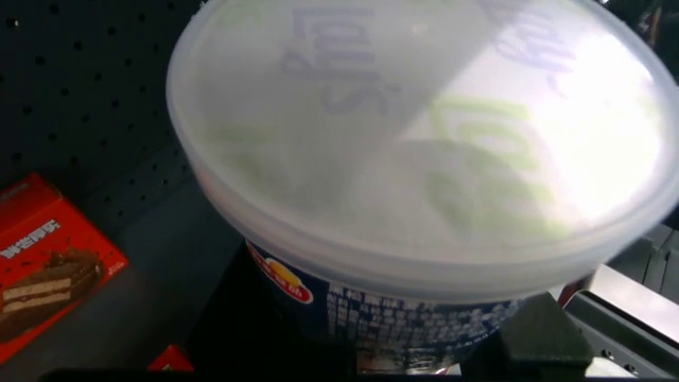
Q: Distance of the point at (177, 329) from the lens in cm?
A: 28.8 centimetres
